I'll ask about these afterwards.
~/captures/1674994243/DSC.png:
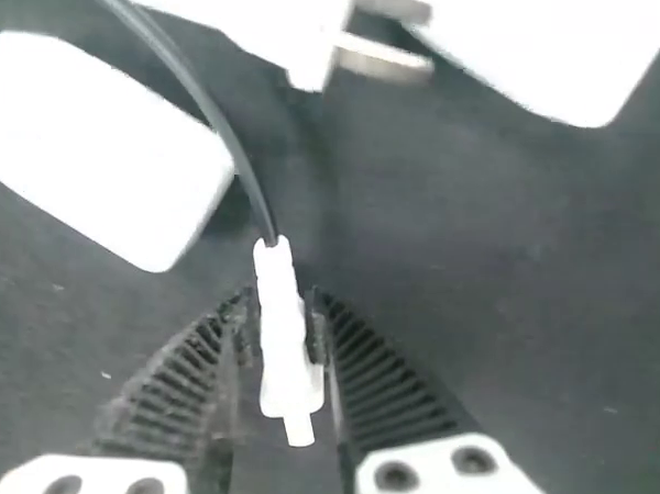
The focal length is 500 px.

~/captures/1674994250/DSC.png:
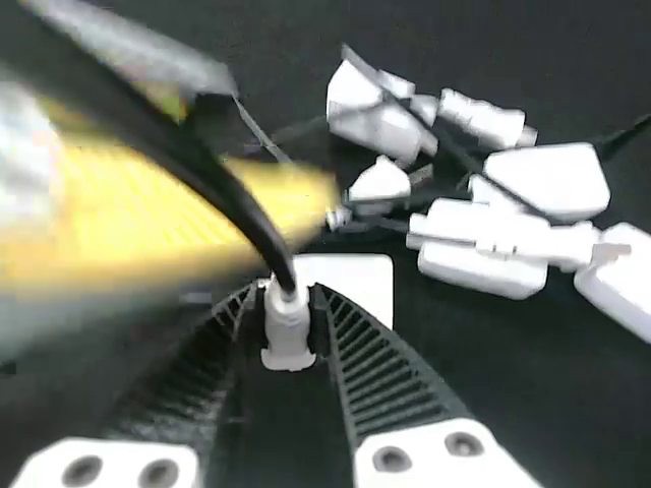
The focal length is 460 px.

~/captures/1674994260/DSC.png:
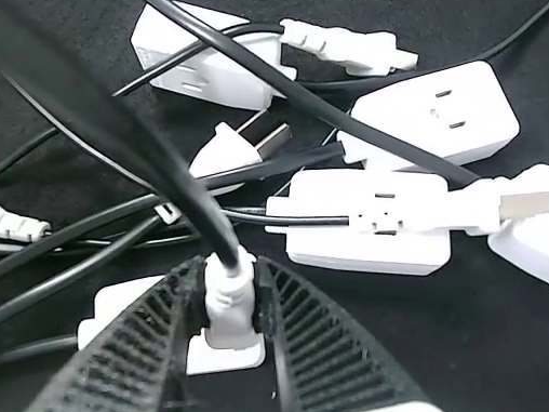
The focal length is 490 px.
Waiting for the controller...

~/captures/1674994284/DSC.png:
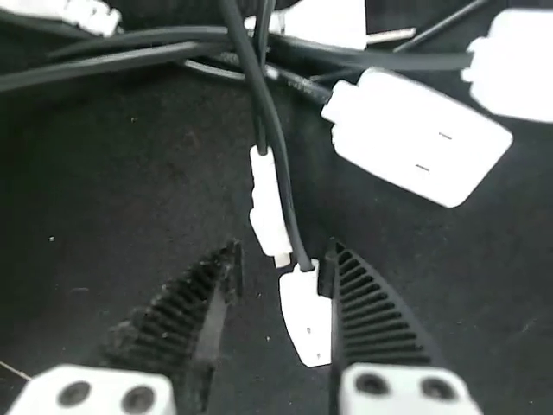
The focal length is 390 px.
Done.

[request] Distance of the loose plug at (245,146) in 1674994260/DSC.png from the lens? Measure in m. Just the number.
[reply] 0.166
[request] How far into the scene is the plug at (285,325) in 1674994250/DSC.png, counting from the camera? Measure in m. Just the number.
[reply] 0.119
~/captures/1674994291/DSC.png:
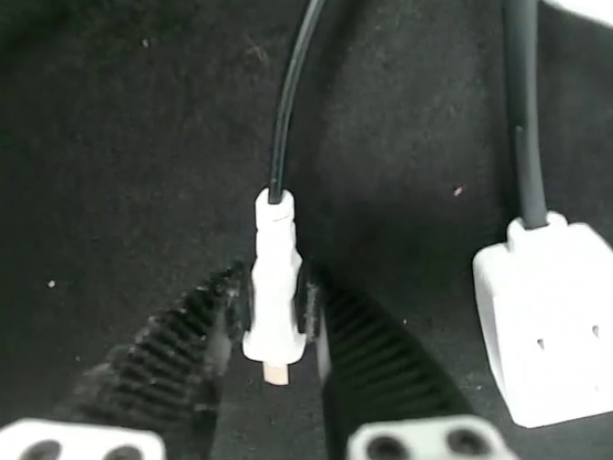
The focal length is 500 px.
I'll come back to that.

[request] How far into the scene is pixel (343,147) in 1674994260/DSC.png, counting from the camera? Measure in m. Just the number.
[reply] 0.166
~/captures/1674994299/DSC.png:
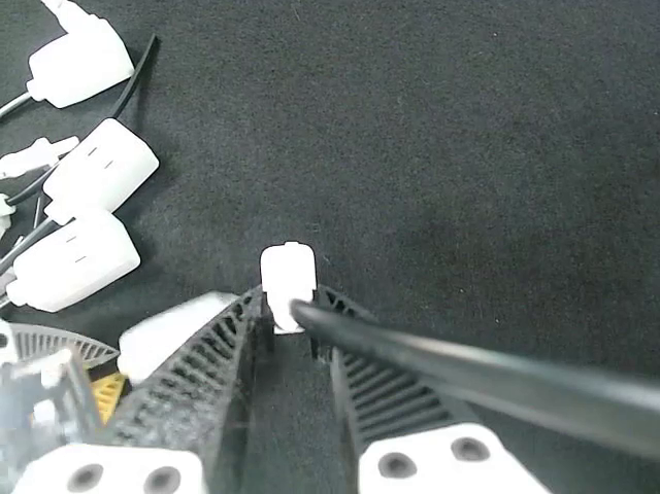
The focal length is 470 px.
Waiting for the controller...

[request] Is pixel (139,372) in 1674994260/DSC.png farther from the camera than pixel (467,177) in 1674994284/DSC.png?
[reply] No
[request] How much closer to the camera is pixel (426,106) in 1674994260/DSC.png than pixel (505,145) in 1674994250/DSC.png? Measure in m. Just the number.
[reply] 0.051
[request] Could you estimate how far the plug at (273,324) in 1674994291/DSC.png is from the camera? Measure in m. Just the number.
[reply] 0.123
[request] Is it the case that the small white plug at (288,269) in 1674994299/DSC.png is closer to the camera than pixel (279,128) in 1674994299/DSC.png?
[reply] Yes
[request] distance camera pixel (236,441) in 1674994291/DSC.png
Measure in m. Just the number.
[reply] 0.169
